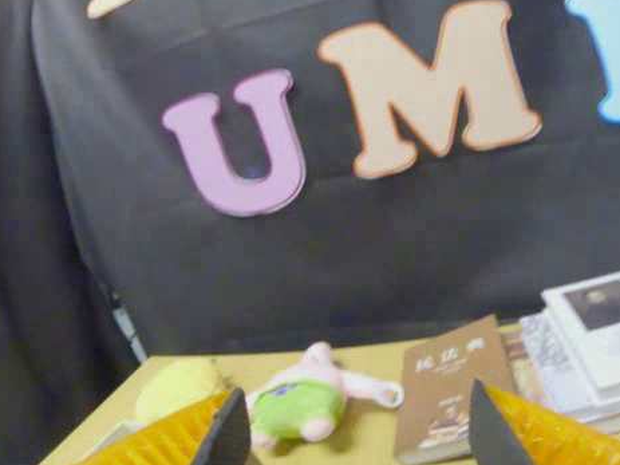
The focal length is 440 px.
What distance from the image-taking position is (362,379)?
0.614m

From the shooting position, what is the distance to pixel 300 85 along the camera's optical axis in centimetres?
84.6

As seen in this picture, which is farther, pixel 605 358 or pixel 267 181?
pixel 267 181

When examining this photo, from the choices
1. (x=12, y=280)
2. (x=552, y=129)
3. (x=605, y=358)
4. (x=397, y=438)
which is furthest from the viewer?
(x=12, y=280)

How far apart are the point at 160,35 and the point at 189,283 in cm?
69.0

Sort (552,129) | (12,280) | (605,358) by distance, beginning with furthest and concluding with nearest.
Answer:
(12,280), (552,129), (605,358)

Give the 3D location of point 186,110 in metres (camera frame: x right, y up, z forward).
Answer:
(-0.284, 0.312, 0.935)

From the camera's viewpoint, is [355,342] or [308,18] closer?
[308,18]

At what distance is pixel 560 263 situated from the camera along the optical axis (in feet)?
2.571

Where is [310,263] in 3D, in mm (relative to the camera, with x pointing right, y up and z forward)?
(-1, -77, 957)

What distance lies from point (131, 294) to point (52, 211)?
33.0 centimetres

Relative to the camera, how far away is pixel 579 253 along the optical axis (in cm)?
76.4

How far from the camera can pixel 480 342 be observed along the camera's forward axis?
0.620 metres

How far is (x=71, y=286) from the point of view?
3.336 feet

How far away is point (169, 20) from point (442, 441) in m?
1.080

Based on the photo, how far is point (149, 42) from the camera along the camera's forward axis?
917mm

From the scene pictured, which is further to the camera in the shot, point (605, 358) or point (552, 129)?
point (552, 129)

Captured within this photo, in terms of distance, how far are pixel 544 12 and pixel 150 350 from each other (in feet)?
4.392

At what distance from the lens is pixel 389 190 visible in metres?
0.858

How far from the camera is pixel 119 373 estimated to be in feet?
3.539

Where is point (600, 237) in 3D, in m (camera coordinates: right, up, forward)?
(0.572, -0.014, 0.736)

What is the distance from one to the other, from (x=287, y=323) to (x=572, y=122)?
2.613ft

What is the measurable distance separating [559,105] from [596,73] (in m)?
0.112
